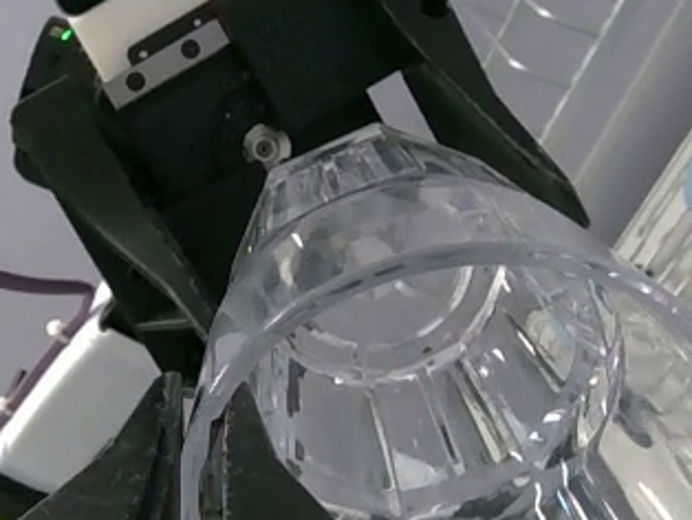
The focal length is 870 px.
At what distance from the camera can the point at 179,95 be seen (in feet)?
0.898

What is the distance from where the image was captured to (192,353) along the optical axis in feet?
0.848

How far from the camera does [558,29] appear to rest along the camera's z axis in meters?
0.744

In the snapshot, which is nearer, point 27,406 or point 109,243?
point 109,243

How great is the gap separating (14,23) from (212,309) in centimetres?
56.4

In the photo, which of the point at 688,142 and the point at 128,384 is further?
the point at 688,142

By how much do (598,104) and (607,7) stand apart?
0.319 feet

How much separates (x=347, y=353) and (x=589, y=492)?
0.183 feet

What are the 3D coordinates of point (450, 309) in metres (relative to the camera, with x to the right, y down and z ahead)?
(0.022, 0.011, 0.191)

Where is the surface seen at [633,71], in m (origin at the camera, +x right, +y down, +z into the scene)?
(0.213, -0.141, 0.684)

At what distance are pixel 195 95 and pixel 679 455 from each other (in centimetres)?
18.0

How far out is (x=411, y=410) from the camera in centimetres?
18.8

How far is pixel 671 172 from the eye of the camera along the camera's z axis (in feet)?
2.377

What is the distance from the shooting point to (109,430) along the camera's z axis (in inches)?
18.89

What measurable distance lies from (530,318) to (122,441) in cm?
10.3

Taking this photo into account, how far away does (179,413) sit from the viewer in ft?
0.395

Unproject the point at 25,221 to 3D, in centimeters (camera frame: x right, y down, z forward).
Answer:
(-29.4, -3.6, 76.6)

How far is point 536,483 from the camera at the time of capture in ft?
0.572

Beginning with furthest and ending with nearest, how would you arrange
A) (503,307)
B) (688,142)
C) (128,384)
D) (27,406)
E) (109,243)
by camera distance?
(688,142) → (27,406) → (128,384) → (109,243) → (503,307)

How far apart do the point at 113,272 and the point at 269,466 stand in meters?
0.172

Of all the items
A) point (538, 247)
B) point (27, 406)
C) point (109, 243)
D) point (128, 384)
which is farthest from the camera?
point (27, 406)

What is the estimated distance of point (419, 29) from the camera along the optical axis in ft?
0.809
